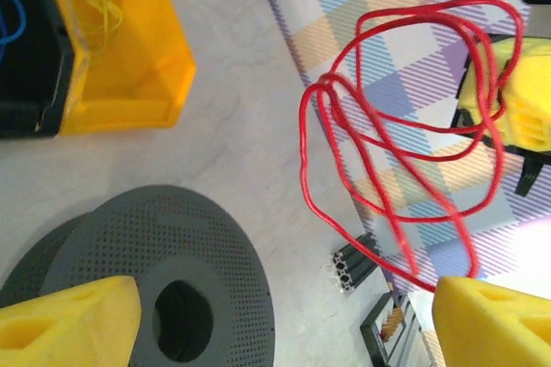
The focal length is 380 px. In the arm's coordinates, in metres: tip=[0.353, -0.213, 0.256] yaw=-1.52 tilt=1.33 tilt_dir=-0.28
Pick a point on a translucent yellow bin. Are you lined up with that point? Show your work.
Translucent yellow bin: at (135, 88)
Where the gripper would land if lowered straight down: below the image
Gap right in the image ≈ 0.031 m
Gap up in the image ≈ 0.269 m
Image right, in the arm's axes = (cos(yaw), sin(yaw)) = (cos(-1.52), sin(-1.52)) = (0.051, -0.999)
Image up, in the arm's axes = (-sin(yaw), cos(yaw)) = (0.999, 0.051)
Move = gap right × image right + gap up × image up = 0.031 × (0.051, -0.999) + 0.269 × (0.999, 0.051) = (0.270, -0.017) m
Target = tip + move = (0.353, -0.213) + (0.270, -0.017) = (0.623, -0.230) m
Length of the move = √(0.270² + (-0.017)²) = 0.271 m
Lined up (within 0.02 m)? 0.271 ≥ 0.02, so no
